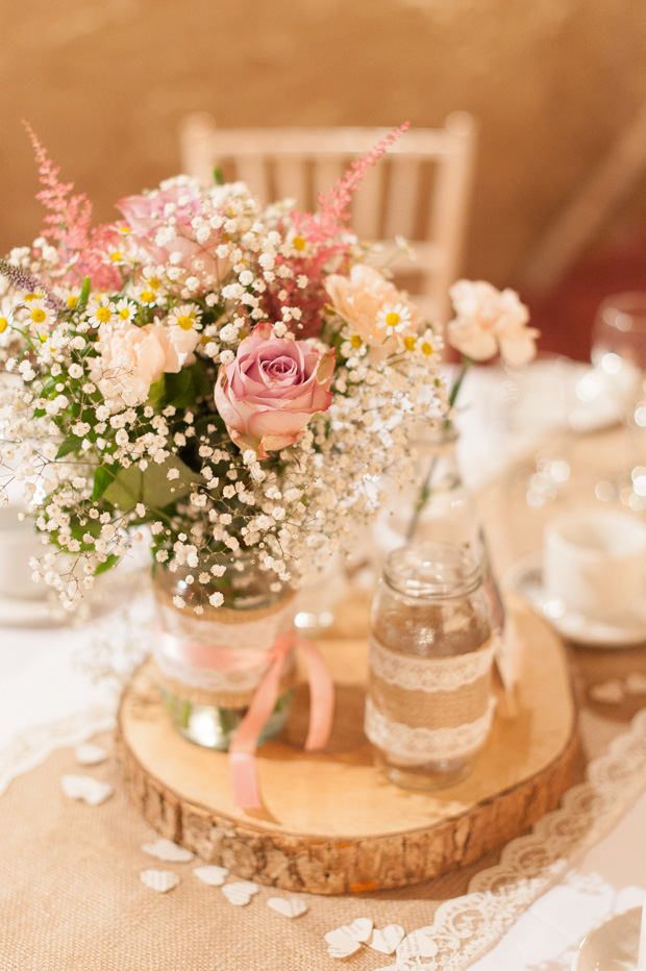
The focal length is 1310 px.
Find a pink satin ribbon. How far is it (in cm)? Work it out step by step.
Position in the image: (262, 700)
Edge pixels: (243, 648), (259, 806)
Apparent span = sqrt((259 - 243)^2 + (806 - 648)^2) = 159 px
Actual span: about 9.9 cm
Distance = focal length * actual span / apparent span = 1310 * 9.9 / 159 = 81.6 cm
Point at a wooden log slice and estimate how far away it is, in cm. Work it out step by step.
Position in the image: (346, 786)
Edge pixels: (137, 804), (577, 764)
Apparent span = sqrt((577 - 137)^2 + (804 - 764)^2) = 442 px
Actual span: about 27.2 cm
Distance = focal length * actual span / apparent span = 1310 * 27.2 / 442 = 80.6 cm
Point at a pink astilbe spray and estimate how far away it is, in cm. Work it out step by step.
Position in the image: (324, 243)
Edge pixels: (274, 318), (405, 122)
Apparent span = sqrt((405 - 274)^2 + (318 - 122)^2) = 236 px
Actual span: about 14.0 cm
Distance = focal length * actual span / apparent span = 1310 * 14.0 / 236 = 77.7 cm
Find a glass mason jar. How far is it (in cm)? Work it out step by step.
Position in the image: (429, 666)
Edge pixels: (425, 789), (436, 543)
Apparent span = sqrt((436 - 425)^2 + (789 - 543)^2) = 246 px
Actual span: about 14.6 cm
Distance = focal length * actual span / apparent span = 1310 * 14.6 / 246 = 77.7 cm
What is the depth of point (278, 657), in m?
0.816
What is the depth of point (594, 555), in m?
0.942
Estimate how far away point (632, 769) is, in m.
0.852
